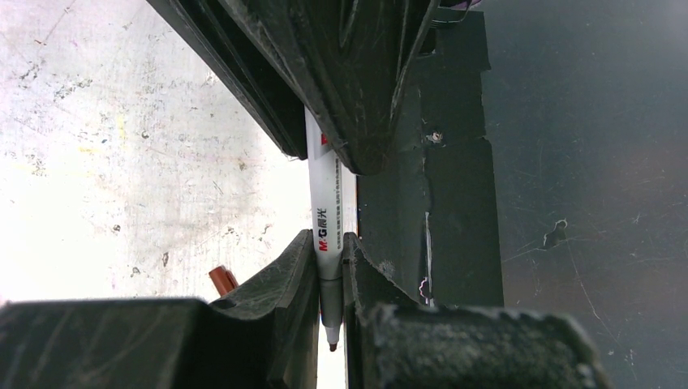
- depth of the spot at pixel (x=483, y=134)
(in cm)
- 33 centimetres
- How far does the spot at pixel (x=251, y=70) lie from the point of view of this shot? (in cm)
- 9 centimetres
- Checking: how far is the spot at pixel (x=350, y=220) from the spot at pixel (x=226, y=267)? (in cm)
- 11 centimetres
